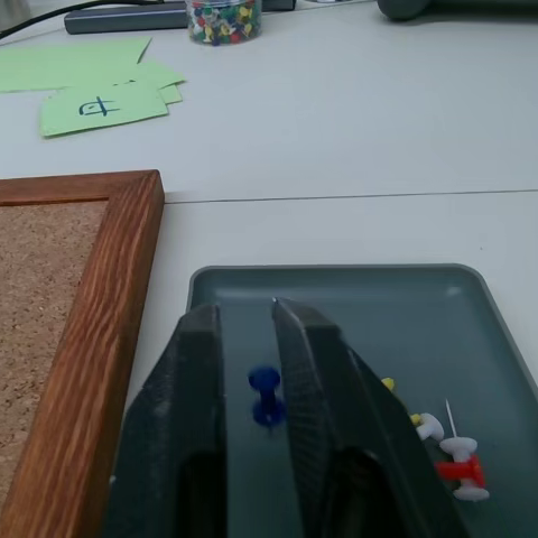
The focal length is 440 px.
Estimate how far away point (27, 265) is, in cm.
15.8
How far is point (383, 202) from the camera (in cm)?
19.4
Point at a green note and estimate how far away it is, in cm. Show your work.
Pixel: (76, 109)
Endpoints: (40, 115), (160, 95)
Size in the image = √((160 - 40)² + (115 - 95)²) = 122 px
Physical size ≈ 7.7 cm
Distance = focal length × physical size / size in the image = 440 × 7.7 / 122 = 27.8 cm
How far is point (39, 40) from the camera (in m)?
0.402
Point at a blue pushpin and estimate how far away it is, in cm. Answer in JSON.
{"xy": [270, 409], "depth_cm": 11.9}
